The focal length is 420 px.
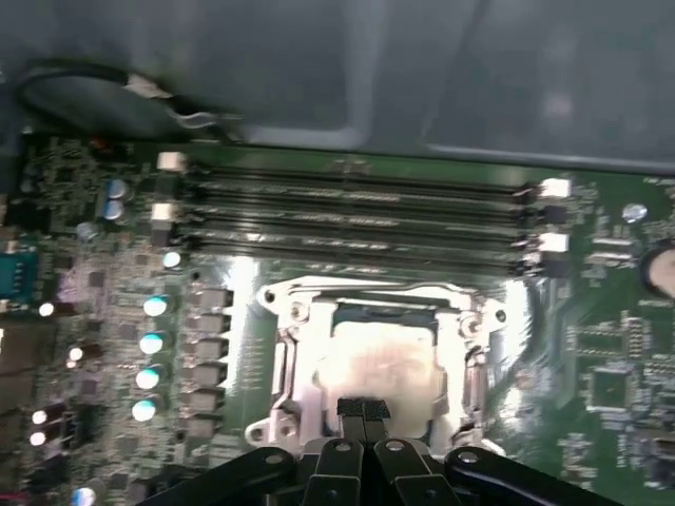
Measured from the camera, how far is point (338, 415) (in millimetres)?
156

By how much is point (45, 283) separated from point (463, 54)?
0.19 m

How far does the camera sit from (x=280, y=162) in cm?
17.9

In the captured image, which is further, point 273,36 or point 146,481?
point 146,481

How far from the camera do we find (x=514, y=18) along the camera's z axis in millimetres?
89

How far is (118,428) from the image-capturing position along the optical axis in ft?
0.57

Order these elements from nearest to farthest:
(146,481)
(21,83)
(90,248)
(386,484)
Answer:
(386,484)
(21,83)
(146,481)
(90,248)

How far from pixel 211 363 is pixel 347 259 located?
0.07 metres

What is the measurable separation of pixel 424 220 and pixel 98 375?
152mm

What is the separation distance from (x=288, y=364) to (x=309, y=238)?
5.2cm

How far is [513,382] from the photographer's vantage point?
16.9 cm

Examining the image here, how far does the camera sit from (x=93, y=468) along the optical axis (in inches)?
6.80

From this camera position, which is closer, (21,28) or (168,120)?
(21,28)

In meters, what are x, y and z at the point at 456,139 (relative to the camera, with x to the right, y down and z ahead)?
(0.046, -0.046, 0.161)

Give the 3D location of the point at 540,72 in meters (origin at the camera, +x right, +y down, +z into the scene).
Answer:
(0.054, -0.049, 0.109)

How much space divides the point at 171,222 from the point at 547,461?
0.18 m

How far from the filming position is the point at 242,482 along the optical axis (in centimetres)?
9.8

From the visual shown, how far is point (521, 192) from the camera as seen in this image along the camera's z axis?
0.555 feet

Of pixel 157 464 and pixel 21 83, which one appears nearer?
pixel 21 83

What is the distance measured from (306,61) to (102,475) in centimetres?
18.0

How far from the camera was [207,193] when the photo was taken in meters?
0.18

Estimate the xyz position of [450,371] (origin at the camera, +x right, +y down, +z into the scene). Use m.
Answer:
(0.045, 0.045, 0.163)

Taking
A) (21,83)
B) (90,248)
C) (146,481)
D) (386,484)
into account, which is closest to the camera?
(386,484)
